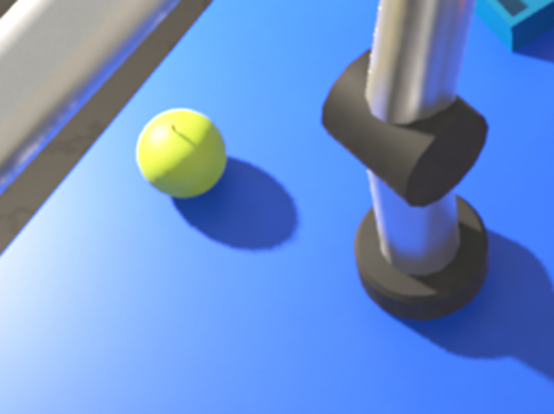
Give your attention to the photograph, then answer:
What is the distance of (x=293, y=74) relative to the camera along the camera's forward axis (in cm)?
141.0

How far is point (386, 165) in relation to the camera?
111.2 cm

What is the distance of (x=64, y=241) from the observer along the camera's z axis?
135.7cm

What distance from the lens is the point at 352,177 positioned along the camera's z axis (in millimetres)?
1351

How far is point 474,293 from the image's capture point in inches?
50.07

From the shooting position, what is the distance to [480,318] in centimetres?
127.1

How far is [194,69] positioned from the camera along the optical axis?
1426 millimetres
